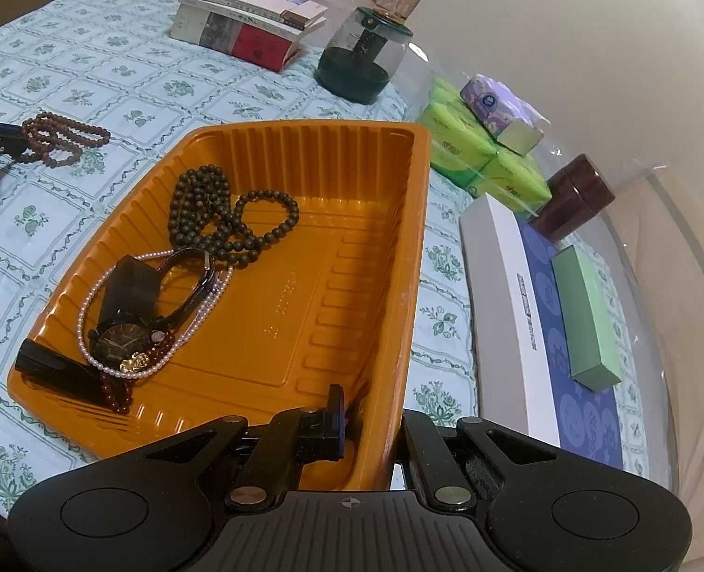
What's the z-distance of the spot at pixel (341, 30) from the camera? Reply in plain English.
Looks like 45.7 centimetres.

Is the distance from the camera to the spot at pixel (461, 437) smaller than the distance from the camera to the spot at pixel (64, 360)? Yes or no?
yes

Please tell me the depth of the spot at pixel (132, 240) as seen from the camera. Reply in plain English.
21.0 centimetres or so.

